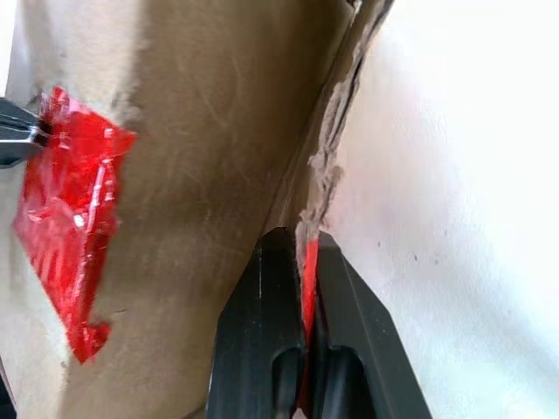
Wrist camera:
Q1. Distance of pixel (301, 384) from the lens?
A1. 0.061 meters

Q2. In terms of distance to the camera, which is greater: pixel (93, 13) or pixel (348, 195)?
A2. pixel (348, 195)

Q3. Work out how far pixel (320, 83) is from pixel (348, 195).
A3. 0.036 meters

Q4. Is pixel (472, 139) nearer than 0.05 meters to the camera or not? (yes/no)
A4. no

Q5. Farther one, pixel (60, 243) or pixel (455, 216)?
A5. pixel (455, 216)

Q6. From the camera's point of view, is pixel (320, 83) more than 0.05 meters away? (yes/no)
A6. yes

